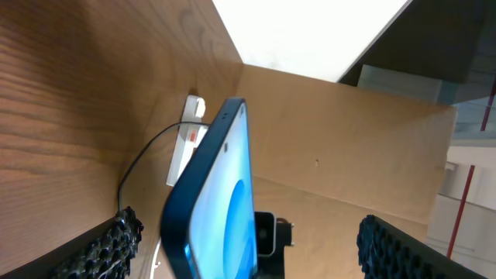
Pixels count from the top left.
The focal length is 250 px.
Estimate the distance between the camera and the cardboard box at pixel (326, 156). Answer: 90.7 cm
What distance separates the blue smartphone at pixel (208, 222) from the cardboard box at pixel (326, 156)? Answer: 88.2 cm
